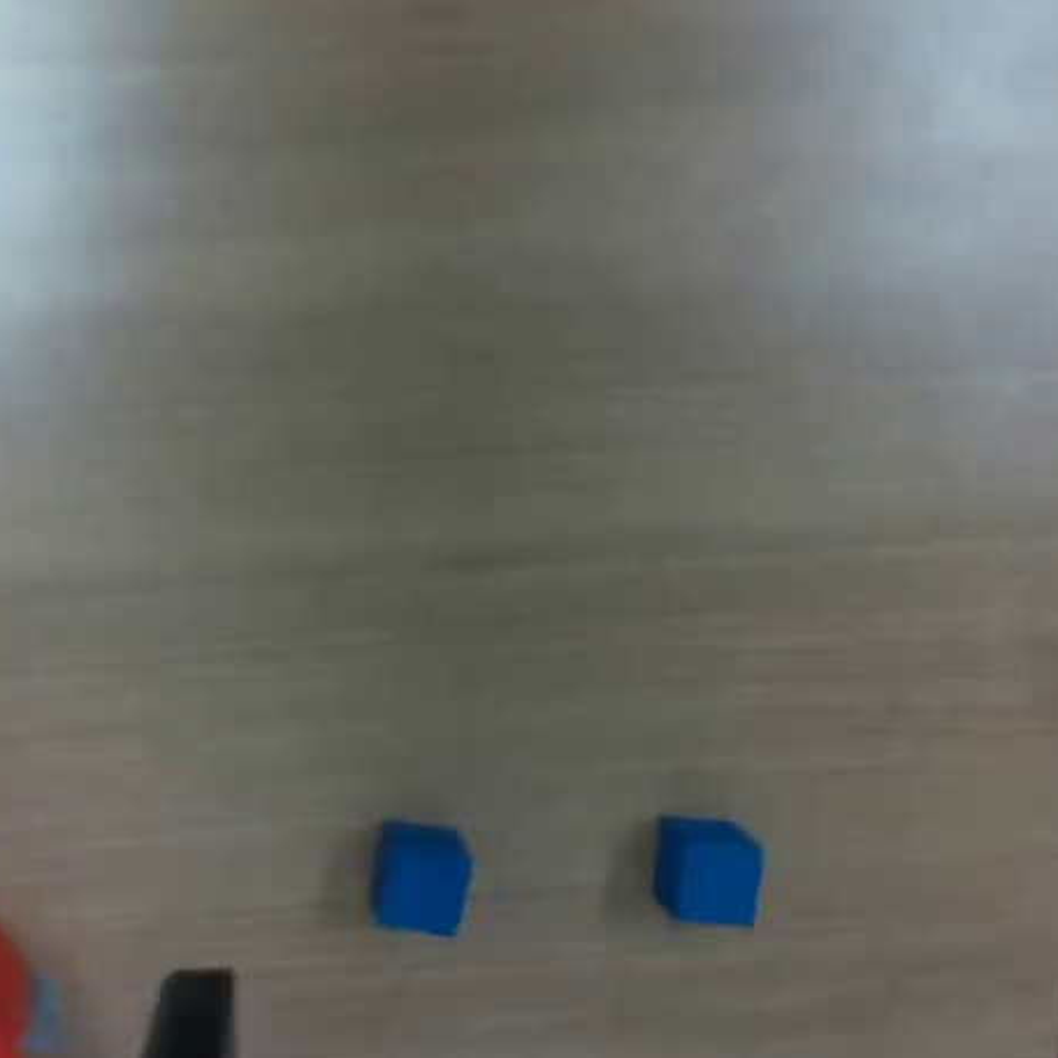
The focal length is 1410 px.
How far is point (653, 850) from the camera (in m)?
0.467
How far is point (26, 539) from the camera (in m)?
0.439
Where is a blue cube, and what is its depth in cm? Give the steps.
Location: (425, 864)
Endpoints: (415, 930), (428, 827)
Span in pixels = √((428 - 415)² + (930 - 827)²) = 104 px
Actual span ≈ 3.3 cm
Distance = focal length · actual span / span in pixels = 1410 · 3.3 / 104 = 44.7 cm
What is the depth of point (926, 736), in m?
0.473
